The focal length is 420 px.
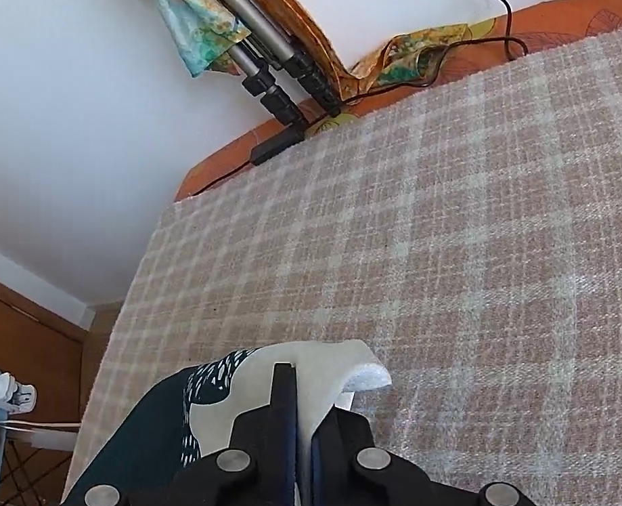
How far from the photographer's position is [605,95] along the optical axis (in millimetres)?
194

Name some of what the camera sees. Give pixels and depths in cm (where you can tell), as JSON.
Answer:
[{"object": "garment", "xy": [155, 433]}, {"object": "blanket", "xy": [561, 284], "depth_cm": 16.8}]

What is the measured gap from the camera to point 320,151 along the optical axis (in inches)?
14.49

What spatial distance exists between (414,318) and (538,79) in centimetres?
18.5

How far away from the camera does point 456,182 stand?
0.24 meters

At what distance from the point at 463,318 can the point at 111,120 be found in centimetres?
57.7

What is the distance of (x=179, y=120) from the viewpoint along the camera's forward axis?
54.0 cm

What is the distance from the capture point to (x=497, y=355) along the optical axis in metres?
0.17

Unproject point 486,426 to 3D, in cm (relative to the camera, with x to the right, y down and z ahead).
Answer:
(7.6, 7.3, 15.8)

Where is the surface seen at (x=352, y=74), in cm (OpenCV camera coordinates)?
(4.1, -17.0, 37.3)

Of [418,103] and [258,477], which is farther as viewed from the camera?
[418,103]

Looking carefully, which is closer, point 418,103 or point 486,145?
point 486,145

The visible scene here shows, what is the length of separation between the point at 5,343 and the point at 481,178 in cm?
158.6

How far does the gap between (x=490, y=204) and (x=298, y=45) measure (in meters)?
0.23

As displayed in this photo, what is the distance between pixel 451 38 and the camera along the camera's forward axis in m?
0.32

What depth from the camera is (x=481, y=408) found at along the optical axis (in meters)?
0.16

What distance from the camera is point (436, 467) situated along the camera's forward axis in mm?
160

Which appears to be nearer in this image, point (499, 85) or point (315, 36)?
point (499, 85)
